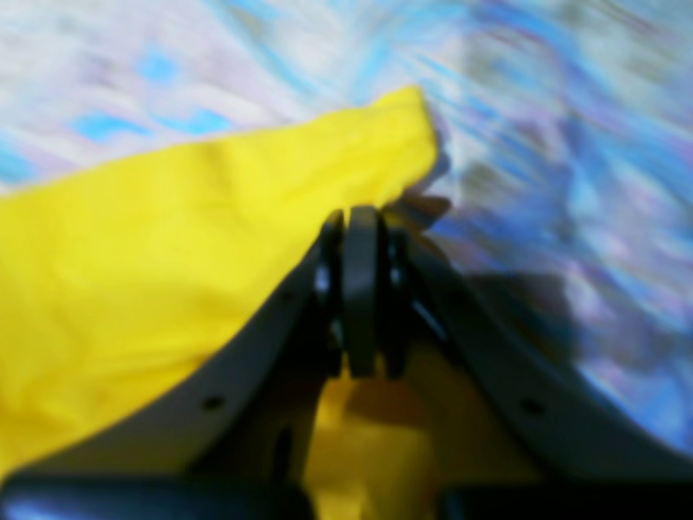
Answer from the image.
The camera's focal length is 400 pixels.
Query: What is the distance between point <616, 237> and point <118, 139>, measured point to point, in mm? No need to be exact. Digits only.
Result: 196
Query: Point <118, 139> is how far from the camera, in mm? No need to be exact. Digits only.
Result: 159
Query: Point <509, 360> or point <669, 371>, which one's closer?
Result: point <509, 360>
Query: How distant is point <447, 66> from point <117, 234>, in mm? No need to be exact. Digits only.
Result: 138
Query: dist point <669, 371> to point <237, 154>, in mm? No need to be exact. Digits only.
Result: 184
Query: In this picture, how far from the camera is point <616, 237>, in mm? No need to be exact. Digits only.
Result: 145
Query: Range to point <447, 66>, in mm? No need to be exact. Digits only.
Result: 150
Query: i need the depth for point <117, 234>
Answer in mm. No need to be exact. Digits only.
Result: 147
